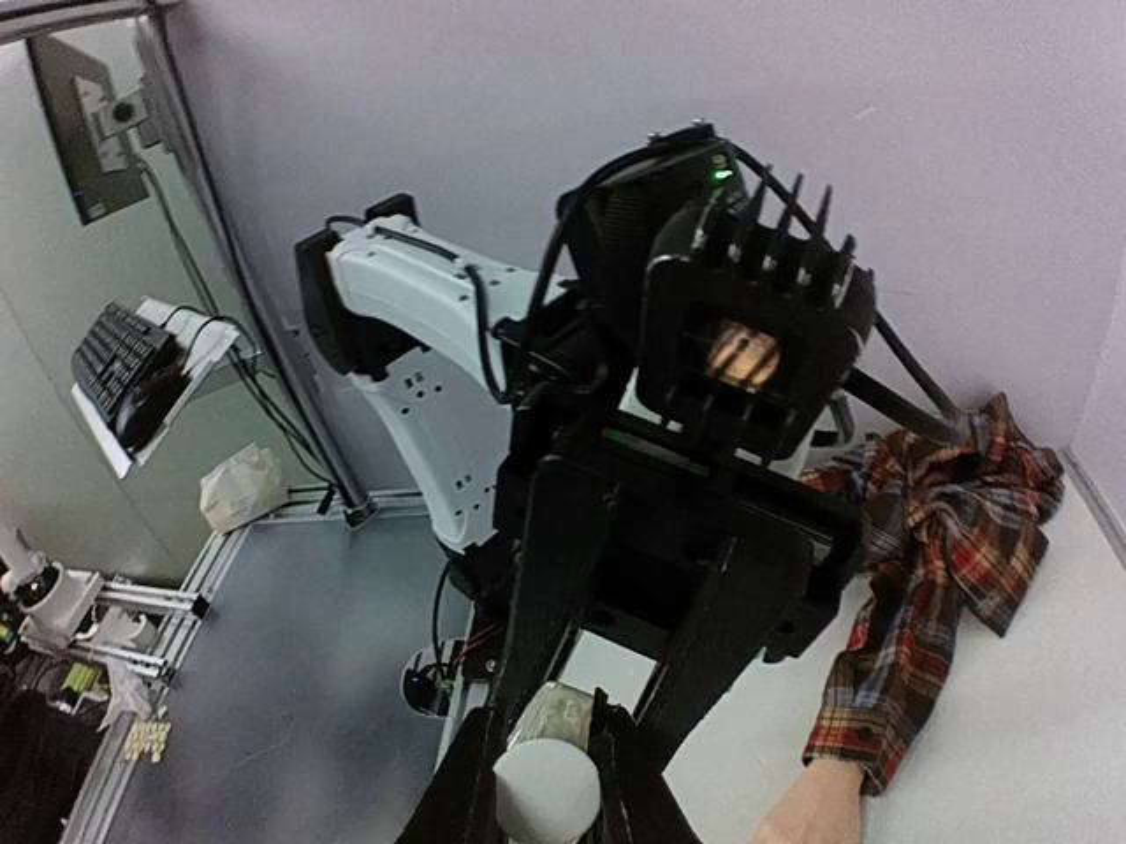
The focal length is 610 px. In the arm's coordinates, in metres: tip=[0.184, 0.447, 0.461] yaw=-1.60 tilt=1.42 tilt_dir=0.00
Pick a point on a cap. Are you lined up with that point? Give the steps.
Cap: at (546, 800)
Going straight down, the gripper lands: below the picture
Offset right in the picture: about 0.000 m
Offset up in the picture: about -0.019 m, ignoring height (the point only appears above the landing spot because of the viewpoint)
Picture right, in the arm's axes = (cos(yaw), sin(yaw)) = (cos(-1.60), sin(-1.60)) = (-0.029, -1.000)
Picture up, in the arm's axes = (-sin(yaw), cos(yaw)) = (1.000, -0.029)
Move = offset right * picture right + offset up * picture up = 0.000 * (-0.029, -1.000) + (-0.019) * (1.000, -0.029) = (-0.019, 0.001) m
Target = tip + move = (0.184, 0.447) + (-0.019, 0.001) = (0.165, 0.448) m
Length of the move = sqrt((-0.019)^2 + 0.001^2) = 0.019 m
Lined up (within 0.02 m)? 0.019 < 0.02, so yes
